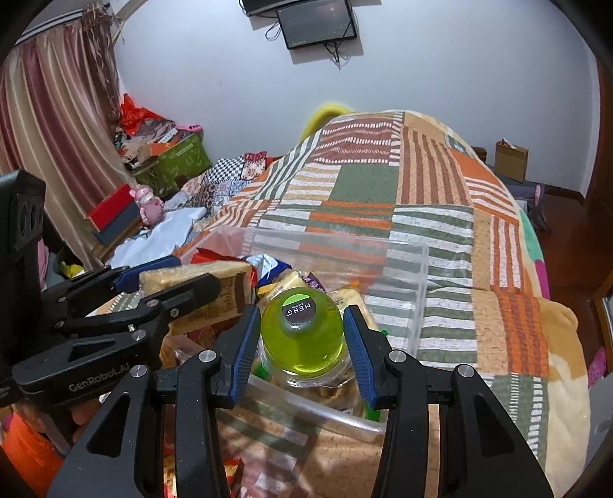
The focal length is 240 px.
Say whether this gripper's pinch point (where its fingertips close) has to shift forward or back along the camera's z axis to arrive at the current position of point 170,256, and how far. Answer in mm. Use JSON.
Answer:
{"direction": "forward", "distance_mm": 47}

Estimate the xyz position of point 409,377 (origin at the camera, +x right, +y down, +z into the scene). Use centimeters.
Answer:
(3.6, 4.0, 6.4)

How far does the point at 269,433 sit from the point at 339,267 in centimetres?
20.4

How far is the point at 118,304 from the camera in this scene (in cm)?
33.3

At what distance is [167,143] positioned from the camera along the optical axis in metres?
1.30

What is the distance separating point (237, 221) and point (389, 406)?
0.39 meters

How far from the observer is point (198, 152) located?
1541 millimetres

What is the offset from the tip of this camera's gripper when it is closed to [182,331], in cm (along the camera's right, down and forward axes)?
(-7.5, 1.2, 0.2)

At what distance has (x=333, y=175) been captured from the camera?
1.369 ft

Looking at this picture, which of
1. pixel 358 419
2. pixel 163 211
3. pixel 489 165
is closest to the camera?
pixel 358 419

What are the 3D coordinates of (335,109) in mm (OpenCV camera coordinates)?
(216, -863, 1214)

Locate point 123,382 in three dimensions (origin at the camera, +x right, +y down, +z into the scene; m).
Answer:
(-0.058, 0.043, 0.054)

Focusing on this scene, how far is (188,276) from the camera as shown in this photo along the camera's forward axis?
5.54 inches

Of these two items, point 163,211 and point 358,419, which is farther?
point 163,211

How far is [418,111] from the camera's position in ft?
3.52

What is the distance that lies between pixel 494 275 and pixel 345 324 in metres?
0.27

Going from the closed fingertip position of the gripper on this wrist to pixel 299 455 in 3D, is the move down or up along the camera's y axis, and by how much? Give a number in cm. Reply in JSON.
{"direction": "down", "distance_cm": 11.7}

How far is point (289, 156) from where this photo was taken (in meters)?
0.53

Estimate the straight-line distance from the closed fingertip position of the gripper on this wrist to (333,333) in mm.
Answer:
23

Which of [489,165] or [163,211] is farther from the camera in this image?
[489,165]

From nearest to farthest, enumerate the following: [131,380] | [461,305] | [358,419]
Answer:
1. [131,380]
2. [358,419]
3. [461,305]

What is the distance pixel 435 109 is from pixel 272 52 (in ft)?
3.33

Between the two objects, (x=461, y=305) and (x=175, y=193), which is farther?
(x=175, y=193)

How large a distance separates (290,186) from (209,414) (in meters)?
0.41

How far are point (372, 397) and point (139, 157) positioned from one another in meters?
1.73

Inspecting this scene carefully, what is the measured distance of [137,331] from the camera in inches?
3.15

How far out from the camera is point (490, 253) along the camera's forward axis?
25.0cm
